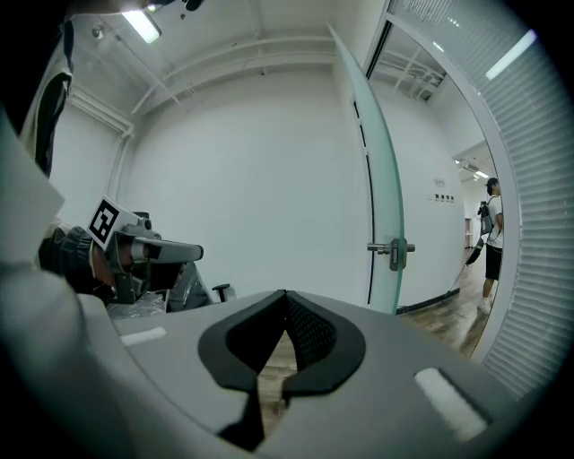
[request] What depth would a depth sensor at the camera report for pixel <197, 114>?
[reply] 133.3 centimeters
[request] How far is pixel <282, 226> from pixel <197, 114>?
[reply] 197.4 centimeters
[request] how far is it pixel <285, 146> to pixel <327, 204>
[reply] 69.7 centimeters
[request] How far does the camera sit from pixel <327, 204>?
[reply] 113.4 centimeters
